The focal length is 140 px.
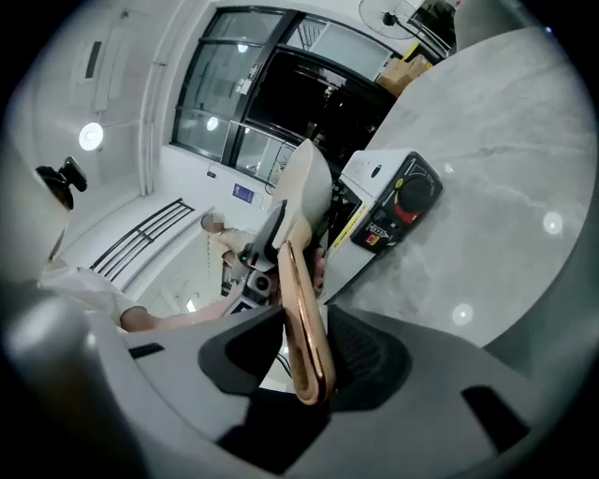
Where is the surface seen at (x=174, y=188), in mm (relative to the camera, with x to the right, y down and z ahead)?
(-2952, -1163, 2539)

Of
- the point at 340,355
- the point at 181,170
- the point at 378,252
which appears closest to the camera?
the point at 340,355

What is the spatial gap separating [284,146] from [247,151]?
0.738 metres

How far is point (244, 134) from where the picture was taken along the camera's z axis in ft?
7.135

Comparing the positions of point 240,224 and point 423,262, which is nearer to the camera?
point 423,262

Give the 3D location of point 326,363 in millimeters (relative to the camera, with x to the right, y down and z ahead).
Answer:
(14, 71, 64)

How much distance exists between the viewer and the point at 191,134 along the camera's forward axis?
2.162 meters

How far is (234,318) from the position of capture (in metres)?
0.070

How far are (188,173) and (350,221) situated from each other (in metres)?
3.531

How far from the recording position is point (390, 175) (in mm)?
139

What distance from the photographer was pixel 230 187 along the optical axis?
2.508 metres

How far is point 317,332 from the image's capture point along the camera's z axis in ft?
0.262

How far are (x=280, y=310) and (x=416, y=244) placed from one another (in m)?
0.182

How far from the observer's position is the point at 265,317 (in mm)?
76

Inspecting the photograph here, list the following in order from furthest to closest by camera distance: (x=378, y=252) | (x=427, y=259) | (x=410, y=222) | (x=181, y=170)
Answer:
(x=181, y=170) → (x=378, y=252) → (x=410, y=222) → (x=427, y=259)

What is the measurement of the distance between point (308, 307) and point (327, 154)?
2681mm

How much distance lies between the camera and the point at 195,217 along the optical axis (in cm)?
247.8

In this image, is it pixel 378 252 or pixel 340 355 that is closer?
pixel 340 355

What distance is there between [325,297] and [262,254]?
15.4 centimetres

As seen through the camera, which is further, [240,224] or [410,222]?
[240,224]

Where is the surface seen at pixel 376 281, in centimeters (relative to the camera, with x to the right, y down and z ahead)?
(11.4, 6.5, 19.8)

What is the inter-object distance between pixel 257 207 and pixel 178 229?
159.2 cm

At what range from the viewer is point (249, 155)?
2406mm
